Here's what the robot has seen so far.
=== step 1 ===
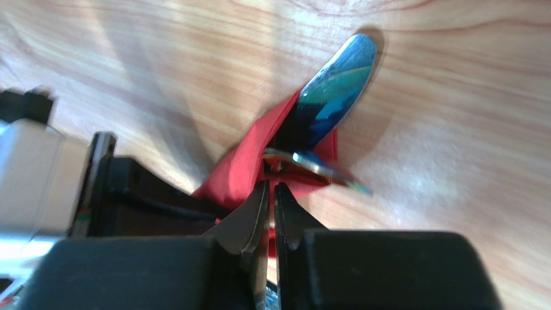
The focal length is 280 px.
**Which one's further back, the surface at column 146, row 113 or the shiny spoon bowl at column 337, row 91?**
surface at column 146, row 113

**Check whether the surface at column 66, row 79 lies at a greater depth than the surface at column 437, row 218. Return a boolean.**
true

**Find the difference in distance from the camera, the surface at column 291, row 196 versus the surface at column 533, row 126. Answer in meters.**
0.042

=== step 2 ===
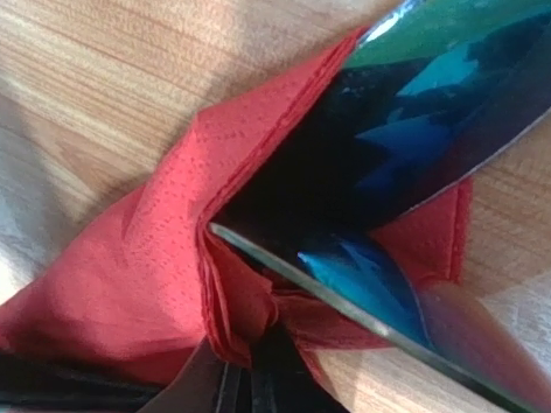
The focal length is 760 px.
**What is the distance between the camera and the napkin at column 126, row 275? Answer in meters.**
0.143

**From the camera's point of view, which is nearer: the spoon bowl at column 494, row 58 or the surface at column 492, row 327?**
spoon bowl at column 494, row 58

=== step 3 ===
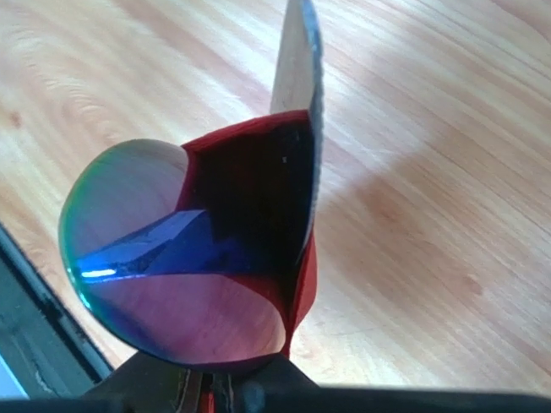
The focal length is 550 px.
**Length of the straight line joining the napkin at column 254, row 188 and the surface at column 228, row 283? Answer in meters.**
0.018

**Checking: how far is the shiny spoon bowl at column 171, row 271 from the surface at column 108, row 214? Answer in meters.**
0.014

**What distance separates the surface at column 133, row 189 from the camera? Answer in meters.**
0.091

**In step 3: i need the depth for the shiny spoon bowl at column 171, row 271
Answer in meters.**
0.087

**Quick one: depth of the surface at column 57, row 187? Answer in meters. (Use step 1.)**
0.094

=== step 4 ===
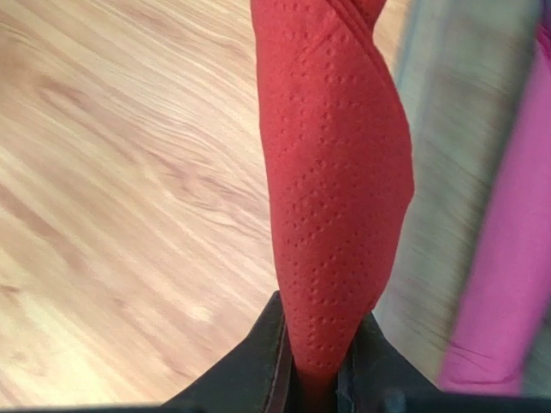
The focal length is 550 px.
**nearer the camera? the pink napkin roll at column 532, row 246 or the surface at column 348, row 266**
surface at column 348, row 266

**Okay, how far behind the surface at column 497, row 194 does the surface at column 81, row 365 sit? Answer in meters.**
0.168

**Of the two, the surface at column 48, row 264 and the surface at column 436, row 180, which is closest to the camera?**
surface at column 436, row 180

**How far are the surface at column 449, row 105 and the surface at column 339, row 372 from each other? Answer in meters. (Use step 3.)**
0.147

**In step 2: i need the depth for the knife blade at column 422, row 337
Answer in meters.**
0.094

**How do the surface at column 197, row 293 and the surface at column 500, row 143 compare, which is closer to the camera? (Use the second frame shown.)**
surface at column 500, row 143

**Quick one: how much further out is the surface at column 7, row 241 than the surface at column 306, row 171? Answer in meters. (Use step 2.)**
0.110

